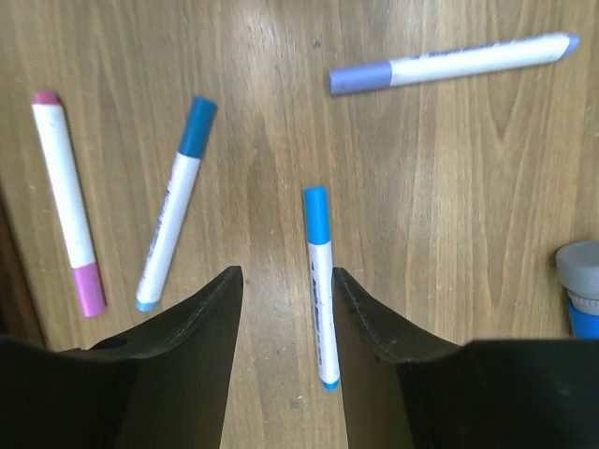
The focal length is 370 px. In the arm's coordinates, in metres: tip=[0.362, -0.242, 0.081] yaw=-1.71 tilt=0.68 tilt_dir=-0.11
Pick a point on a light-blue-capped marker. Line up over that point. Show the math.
Light-blue-capped marker: pixel (318, 281)
Where the gripper would land: (294, 240)
Gap right in the picture ≈ 0.014 m
Gap up in the picture ≈ -0.021 m
Picture right, in the arm's axes = (cos(yaw), sin(yaw)) = (cos(-1.71), sin(-1.71)) = (-0.139, -0.990)
Picture up, in the arm's axes = (-sin(yaw), cos(yaw)) = (0.990, -0.139)
Move = gap right × picture right + gap up × picture up = 0.014 × (-0.139, -0.990) + (-0.021) × (0.990, -0.139) = (-0.023, -0.011) m
Target = tip + move = (0.362, -0.242) + (-0.023, -0.011) = (0.339, -0.253) m
Distance to move = √((-0.023)² + (-0.011)²) = 0.025 m
Lined up before moving (within 0.02 m)? 0.025 ≥ 0.02, so no
